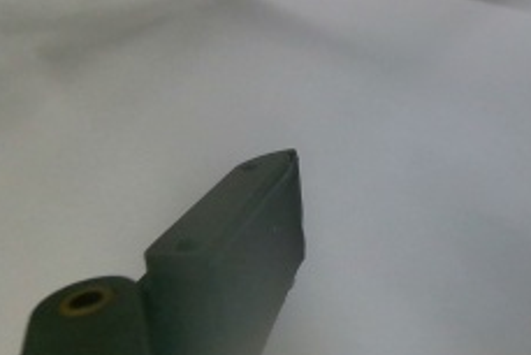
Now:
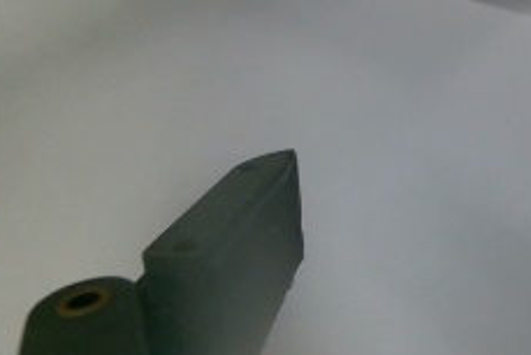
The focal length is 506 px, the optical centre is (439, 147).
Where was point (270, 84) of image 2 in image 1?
[249, 83]
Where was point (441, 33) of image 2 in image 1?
[418, 27]
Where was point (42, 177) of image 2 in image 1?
[23, 182]
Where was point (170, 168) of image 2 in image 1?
[150, 169]
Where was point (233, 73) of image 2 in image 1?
[212, 72]
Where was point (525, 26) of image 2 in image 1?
[501, 18]
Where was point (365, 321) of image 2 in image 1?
[343, 314]
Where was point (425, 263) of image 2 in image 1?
[403, 255]
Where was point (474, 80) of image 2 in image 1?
[450, 73]
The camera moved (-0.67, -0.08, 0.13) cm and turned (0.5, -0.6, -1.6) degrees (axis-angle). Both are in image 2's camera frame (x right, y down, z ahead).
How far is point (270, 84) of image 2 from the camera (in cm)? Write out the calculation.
Same point in image 1: (249, 83)
Lens distortion: small
With the camera's turn undone = (249, 83) rotated by (-0.5, 0.6, 1.6) degrees = (257, 83)
Parallax in x = 257 - 270 = -13 px
Pixels from centre = 257 - 439 = -182 px
Depth = (focal length * move right - pixels from centre * move ahead) / parallax = (506 * (-0.67) - (-182) * 0.13) / (-13) = (-339.02 - (-23.66)) / (-13) = -315.36 / (-13) = 24.3 cm
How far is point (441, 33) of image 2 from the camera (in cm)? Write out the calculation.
Same point in image 1: (418, 27)
Lens distortion: small
With the camera's turn undone = (418, 27) rotated by (-0.5, 0.6, 1.6) degrees = (427, 31)
Parallax in x = 427 - 441 = -14 px
Pixels from centre = 427 - 439 = -12 px
Depth = (focal length * move right - pixels from centre * move ahead) / parallax = (506 * (-0.67) - (-12) * 0.13) / (-14) = (-339.02 - (-1.56)) / (-14) = -337.46 / (-14) = 24.1 cm
